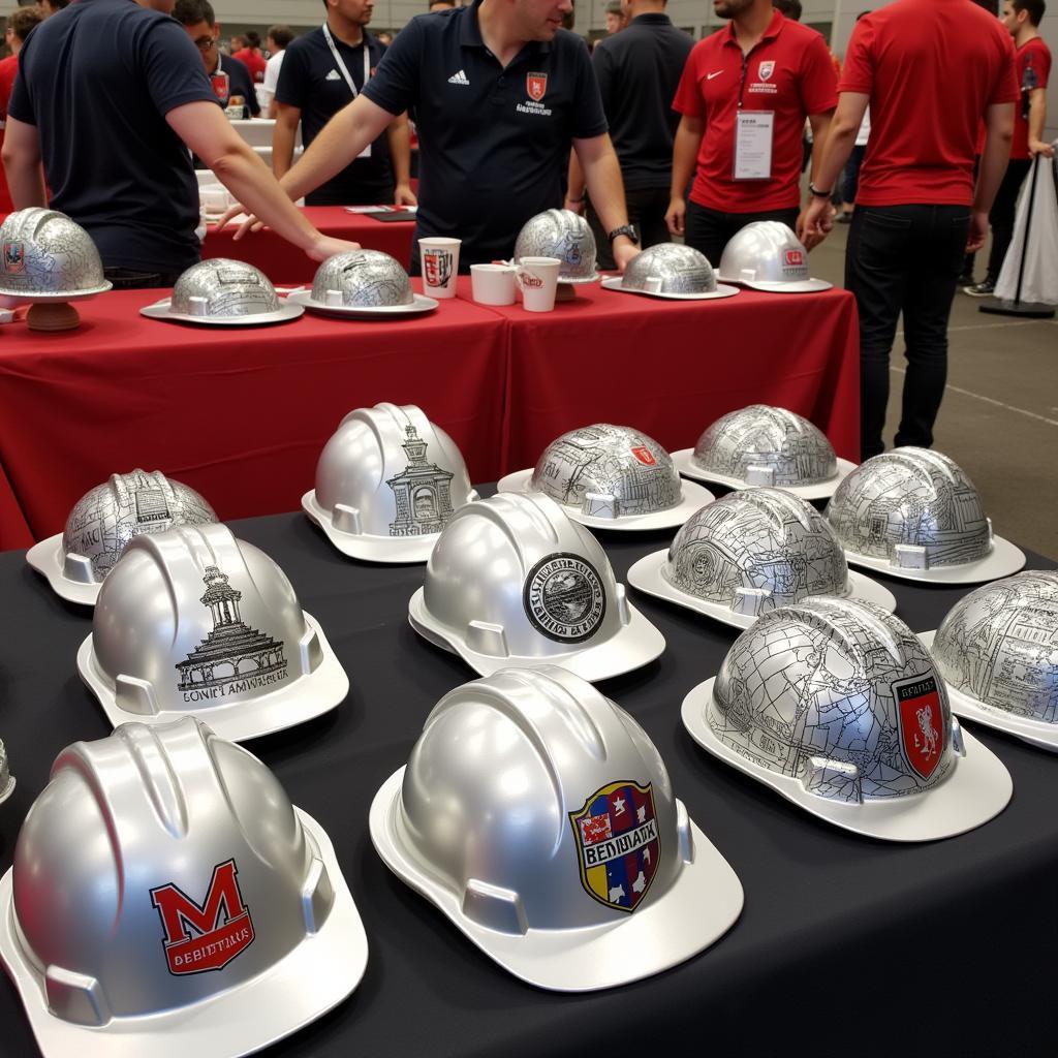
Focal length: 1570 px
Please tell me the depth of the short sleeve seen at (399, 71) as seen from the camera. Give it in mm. 3012 mm
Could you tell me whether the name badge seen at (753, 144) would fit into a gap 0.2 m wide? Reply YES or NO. YES
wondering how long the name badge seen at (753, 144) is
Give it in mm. 156 mm
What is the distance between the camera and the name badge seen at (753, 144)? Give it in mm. 3541 mm
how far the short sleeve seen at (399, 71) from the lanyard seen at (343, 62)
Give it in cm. 100.4 cm
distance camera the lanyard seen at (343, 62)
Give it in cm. 394.6 cm
